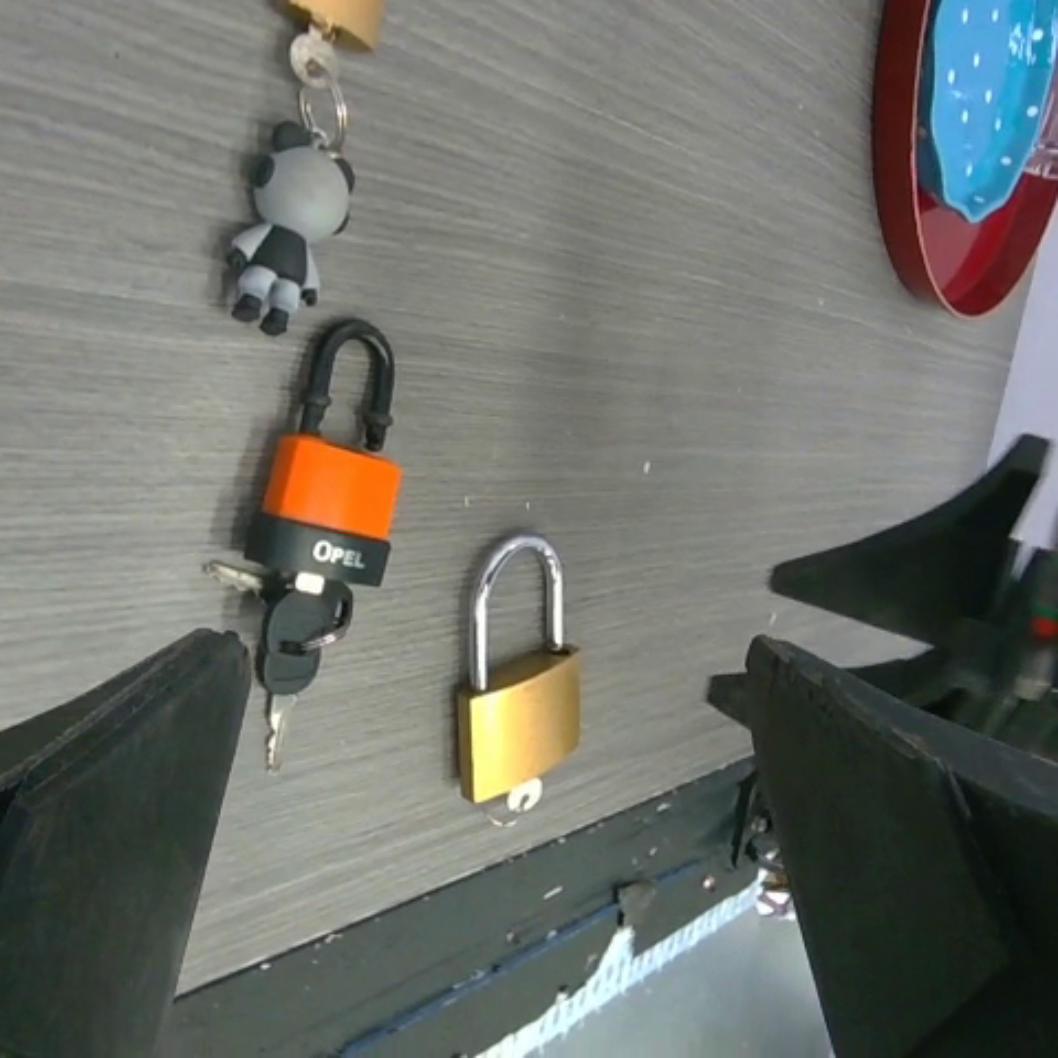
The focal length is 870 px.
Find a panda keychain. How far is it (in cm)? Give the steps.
Location: (303, 181)
Endpoints: (270, 153), (354, 175)
Size in the image = √((354 - 270)² + (175 - 153)²) = 87 px
Real size ≈ 2.5 cm
Distance = focal length · real size / size in the image = 870 · 2.5 / 87 = 25.0 cm
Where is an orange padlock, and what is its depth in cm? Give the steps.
Location: (322, 523)
Endpoints: (313, 574), (357, 320)
Size in the image = √((357 - 313)² + (574 - 320)²) = 258 px
Real size ≈ 8.3 cm
Distance = focal length · real size / size in the image = 870 · 8.3 / 258 = 28.0 cm
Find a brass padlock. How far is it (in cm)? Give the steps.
Location: (519, 710)
Endpoints: (519, 536), (519, 785)
Size in the image = 785 - 536 = 249 px
Real size ≈ 11.1 cm
Distance = focal length · real size / size in the image = 870 · 11.1 / 249 = 38.8 cm
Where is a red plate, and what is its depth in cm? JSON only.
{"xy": [964, 265], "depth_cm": 62.7}
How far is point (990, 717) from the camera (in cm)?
26.2
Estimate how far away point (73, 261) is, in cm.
22.2
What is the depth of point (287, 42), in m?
0.247
